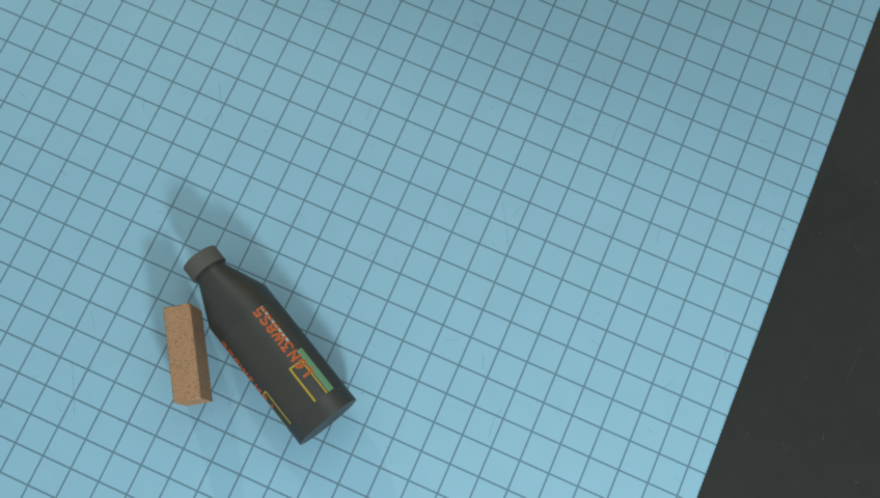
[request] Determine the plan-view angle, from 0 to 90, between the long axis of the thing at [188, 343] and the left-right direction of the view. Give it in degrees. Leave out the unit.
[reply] 80
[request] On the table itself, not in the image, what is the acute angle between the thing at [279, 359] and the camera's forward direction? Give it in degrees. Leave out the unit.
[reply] 41
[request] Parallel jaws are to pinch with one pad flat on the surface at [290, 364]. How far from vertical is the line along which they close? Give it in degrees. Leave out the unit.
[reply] 12
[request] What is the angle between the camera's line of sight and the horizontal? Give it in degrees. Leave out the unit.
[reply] 78
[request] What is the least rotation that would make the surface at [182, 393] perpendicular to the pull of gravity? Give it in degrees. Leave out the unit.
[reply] 0
